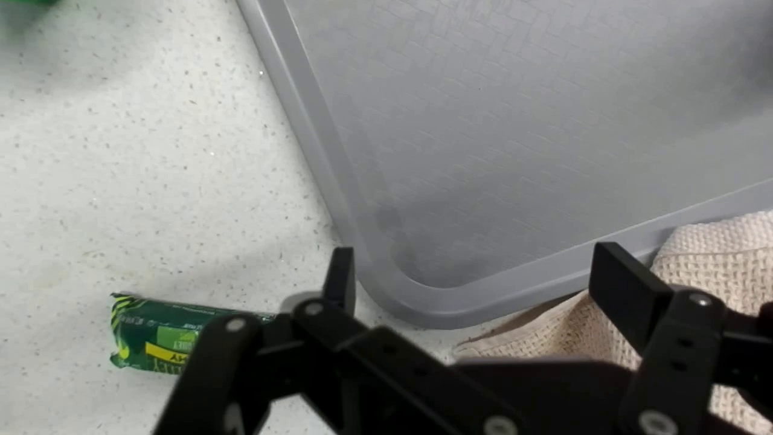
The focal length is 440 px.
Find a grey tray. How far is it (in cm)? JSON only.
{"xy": [513, 121], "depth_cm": 24.9}
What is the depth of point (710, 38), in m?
0.235
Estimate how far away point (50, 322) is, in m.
0.290
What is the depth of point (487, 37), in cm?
23.7
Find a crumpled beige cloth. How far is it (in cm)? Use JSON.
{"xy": [718, 266], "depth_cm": 22.4}
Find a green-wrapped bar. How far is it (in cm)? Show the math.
Pixel: (157, 332)
Opposite edges: (164, 373), (175, 302)
Apparent span = √((175 − 164)² + (373 − 302)²) = 72 px
True span ≈ 4.3 cm
Distance = focal length × true span / apparent span = 440 × 4.3 / 72 = 26.3 cm
